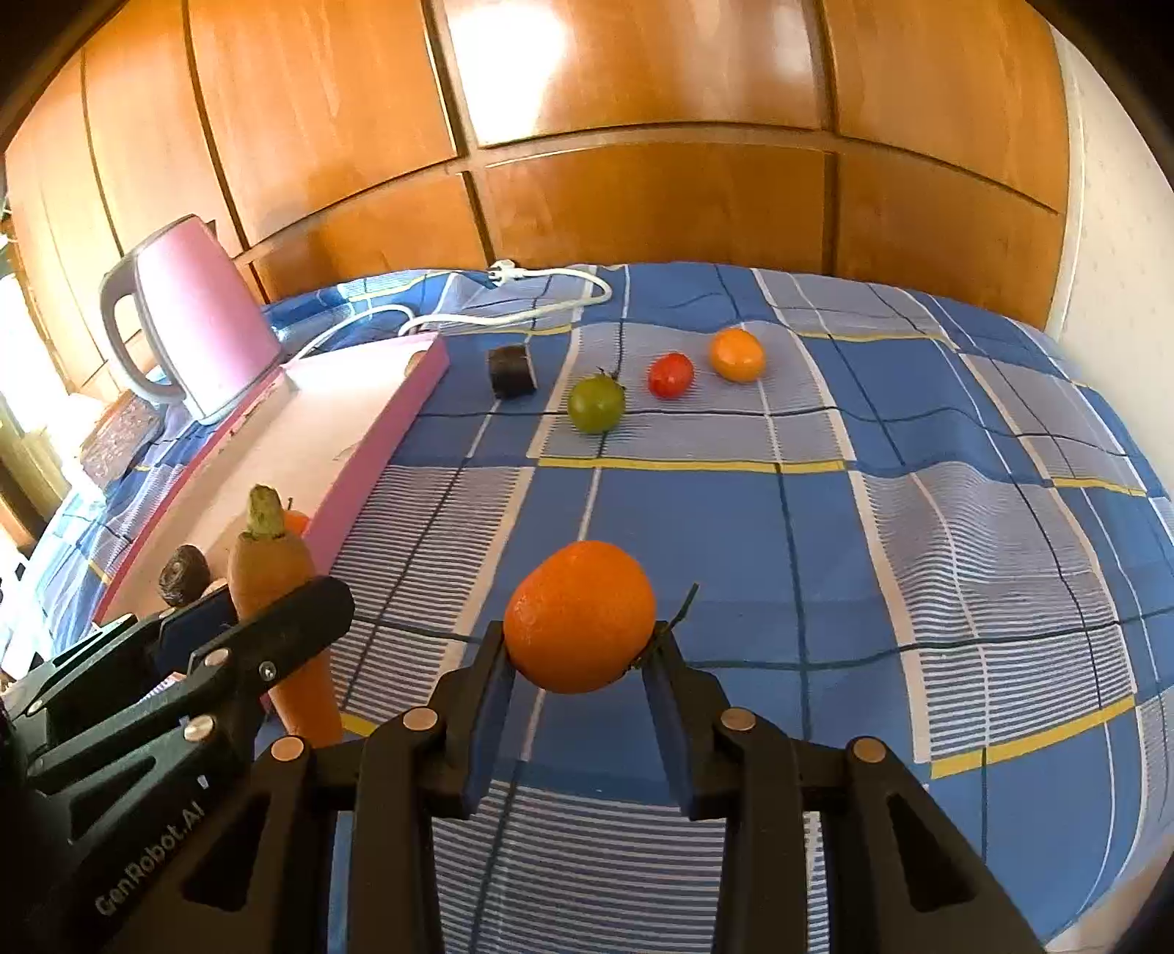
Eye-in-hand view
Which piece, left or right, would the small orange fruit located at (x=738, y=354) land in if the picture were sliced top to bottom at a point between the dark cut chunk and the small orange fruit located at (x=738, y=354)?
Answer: right
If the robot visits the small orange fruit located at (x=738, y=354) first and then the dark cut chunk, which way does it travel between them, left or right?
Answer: left
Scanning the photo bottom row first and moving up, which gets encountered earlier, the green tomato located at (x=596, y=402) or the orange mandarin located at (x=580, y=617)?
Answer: the orange mandarin
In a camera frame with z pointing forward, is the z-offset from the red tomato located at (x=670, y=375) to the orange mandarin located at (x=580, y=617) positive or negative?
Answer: negative
